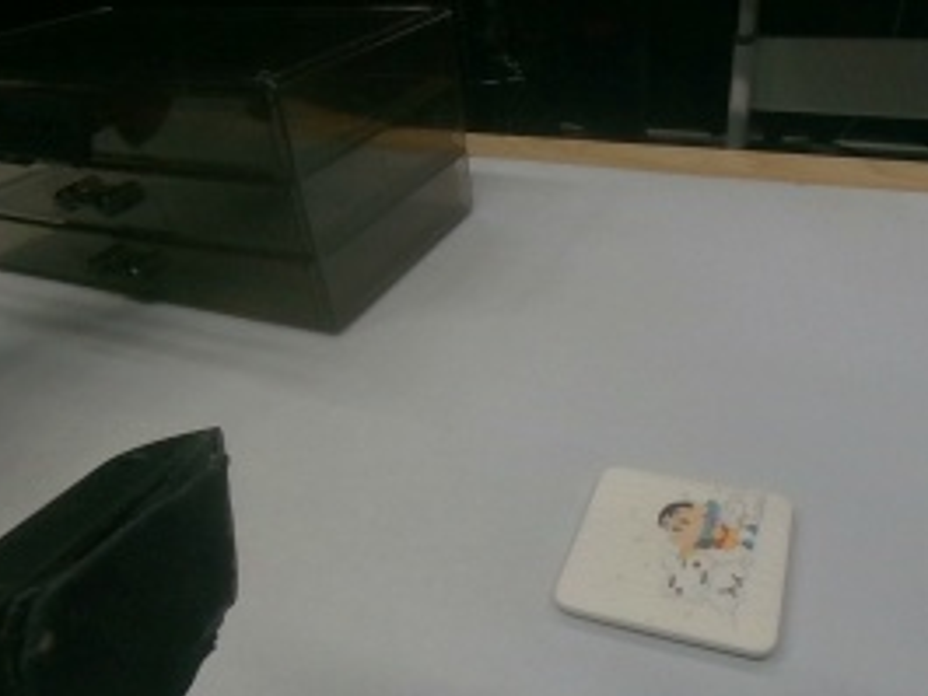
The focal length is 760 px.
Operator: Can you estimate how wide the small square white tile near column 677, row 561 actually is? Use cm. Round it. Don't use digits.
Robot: Six centimetres
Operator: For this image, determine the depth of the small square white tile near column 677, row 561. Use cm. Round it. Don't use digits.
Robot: Twenty-one centimetres
